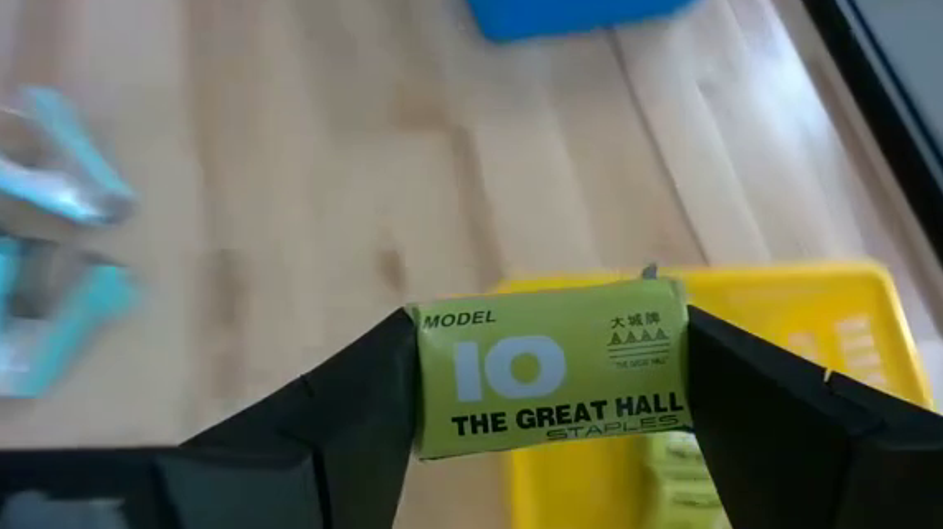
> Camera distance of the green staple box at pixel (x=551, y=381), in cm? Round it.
9 centimeters
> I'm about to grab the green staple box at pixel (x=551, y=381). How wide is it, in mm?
25 millimeters
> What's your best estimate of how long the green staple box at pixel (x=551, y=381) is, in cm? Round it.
5 centimeters
